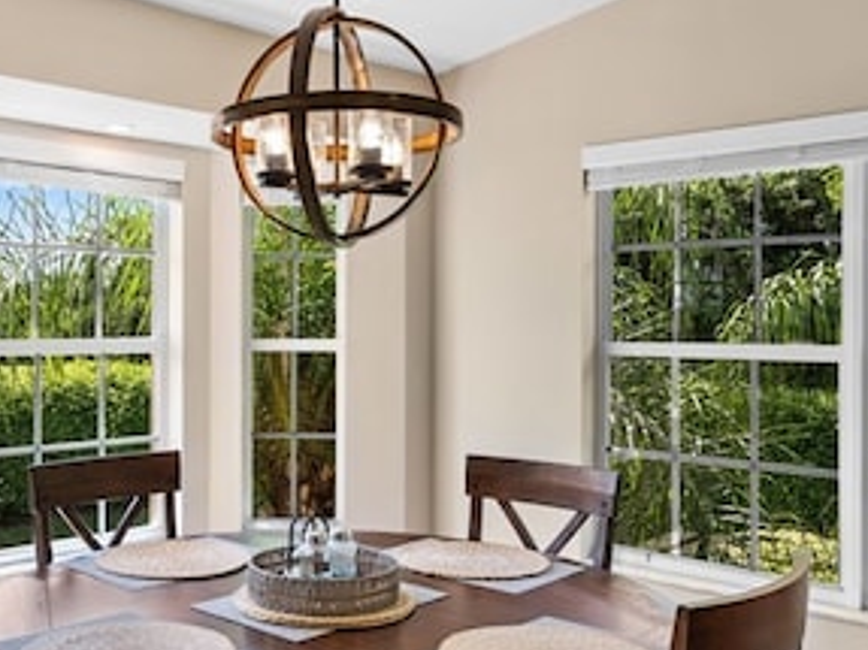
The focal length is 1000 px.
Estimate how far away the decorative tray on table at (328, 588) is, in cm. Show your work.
Edge pixels: (244, 582), (401, 582)
Real span ≈ 32.1 cm
Span in pixels = 401 - 244 = 157 px
Distance = focal length × real span / span in pixels = 1000 × 32.1 / 157 = 204.5 cm
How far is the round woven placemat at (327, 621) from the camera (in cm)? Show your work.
Edge pixels: (238, 607), (417, 607)
Real span ≈ 36.3 cm
Span in pixels = 417 - 238 = 179 px
Distance = focal length × real span / span in pixels = 1000 × 36.3 / 179 = 202.8 cm
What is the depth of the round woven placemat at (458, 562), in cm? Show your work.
Edge pixels: (389, 555), (551, 566)
Real span ≈ 40.4 cm
Span in pixels = √((551 - 389)² + (566 - 555)²) = 162 px
Distance = focal length × real span / span in pixels = 1000 × 40.4 / 162 = 249.4 cm
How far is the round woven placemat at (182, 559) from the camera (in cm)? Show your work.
Edge pixels: (96, 563), (251, 556)
Real span ≈ 38.8 cm
Span in pixels = √((251 - 96)² + (563 - 556)²) = 155 px
Distance = focal length × real span / span in pixels = 1000 × 38.8 / 155 = 250.3 cm
